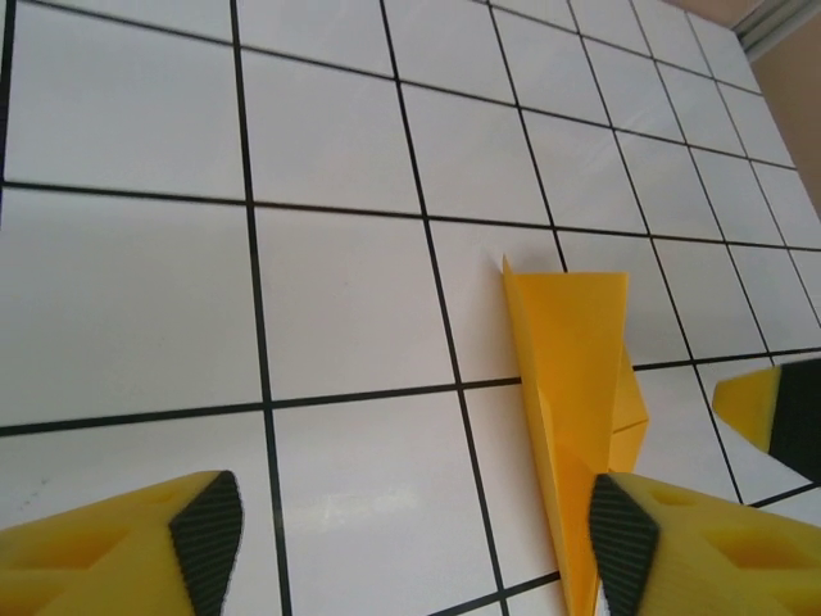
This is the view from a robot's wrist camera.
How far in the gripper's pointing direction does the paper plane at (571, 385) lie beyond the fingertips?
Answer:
144 mm
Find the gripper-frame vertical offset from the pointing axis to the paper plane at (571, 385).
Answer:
Down 75 mm
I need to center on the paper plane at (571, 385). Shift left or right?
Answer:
Right
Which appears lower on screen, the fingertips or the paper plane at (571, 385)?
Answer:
The fingertips
